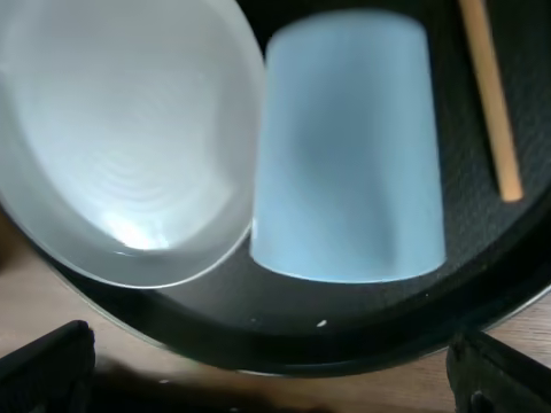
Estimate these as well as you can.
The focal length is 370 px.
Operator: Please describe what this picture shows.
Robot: A pale bowl-like dish, a light blue cup-shaped object lying on its side and a thin wooden stick rest in a round black pan-like vessel on a wooden surface, with dark gripper fingers at the lower corners.
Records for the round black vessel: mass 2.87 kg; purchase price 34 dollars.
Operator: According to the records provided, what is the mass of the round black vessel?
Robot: The recorded mass of the round black vessel is 2.87 kg.
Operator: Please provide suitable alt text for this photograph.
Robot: Pale dish, light blue cup-shaped object and wooden stick in a round black vessel.
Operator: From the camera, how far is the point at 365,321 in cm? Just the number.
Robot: 20.9
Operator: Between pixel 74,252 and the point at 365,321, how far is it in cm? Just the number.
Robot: 18.5
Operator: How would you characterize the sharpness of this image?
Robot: Somewhat soft and blurry.
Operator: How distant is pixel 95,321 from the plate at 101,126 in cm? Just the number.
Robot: 14.7
